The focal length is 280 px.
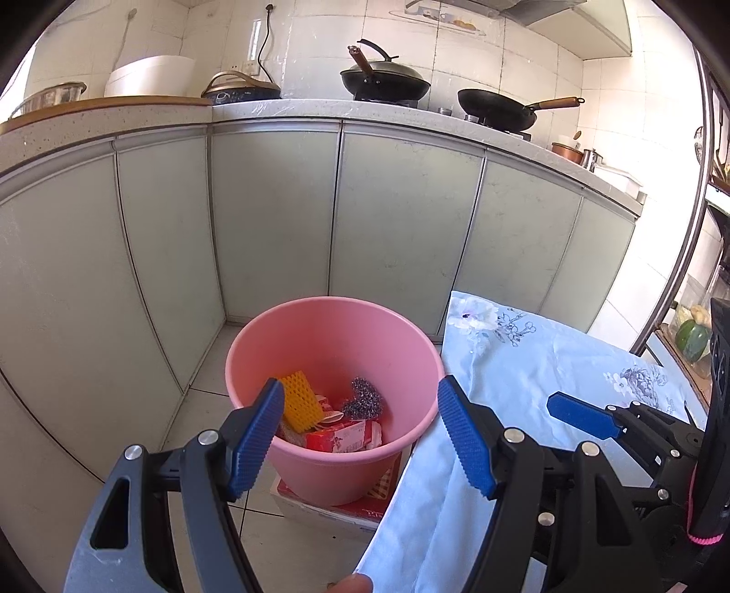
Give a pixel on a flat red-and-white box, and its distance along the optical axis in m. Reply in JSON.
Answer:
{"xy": [329, 507], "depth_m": 0.345}

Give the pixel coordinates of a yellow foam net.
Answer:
(299, 402)

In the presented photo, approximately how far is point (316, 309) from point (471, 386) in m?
0.21

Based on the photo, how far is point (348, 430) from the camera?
13.12 inches

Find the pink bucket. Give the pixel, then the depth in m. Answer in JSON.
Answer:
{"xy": [292, 329], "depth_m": 0.354}

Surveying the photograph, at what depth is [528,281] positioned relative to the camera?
2.822ft

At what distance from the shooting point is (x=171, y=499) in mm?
448

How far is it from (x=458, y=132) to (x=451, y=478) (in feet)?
2.43

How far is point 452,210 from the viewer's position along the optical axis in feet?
2.42

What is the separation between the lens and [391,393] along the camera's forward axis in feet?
1.25

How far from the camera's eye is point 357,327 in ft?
1.24

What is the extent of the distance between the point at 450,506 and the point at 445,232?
738mm

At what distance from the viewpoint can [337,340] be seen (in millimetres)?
389

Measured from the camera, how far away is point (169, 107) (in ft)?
1.21

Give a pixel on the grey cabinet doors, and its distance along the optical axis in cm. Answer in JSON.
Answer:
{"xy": [273, 219], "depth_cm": 75.3}

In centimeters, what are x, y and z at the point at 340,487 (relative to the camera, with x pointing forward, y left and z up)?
(26.7, 2.5, -19.8)

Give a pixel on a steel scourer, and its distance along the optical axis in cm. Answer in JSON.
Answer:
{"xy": [363, 398], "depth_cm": 38.7}

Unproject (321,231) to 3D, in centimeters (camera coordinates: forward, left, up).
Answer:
(78.0, 11.9, 22.2)

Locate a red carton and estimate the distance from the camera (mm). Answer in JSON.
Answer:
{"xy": [345, 435], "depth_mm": 322}

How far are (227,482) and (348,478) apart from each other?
0.22 m

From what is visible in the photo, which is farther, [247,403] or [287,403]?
[287,403]

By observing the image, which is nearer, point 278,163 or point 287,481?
point 287,481

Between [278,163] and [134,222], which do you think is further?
[278,163]
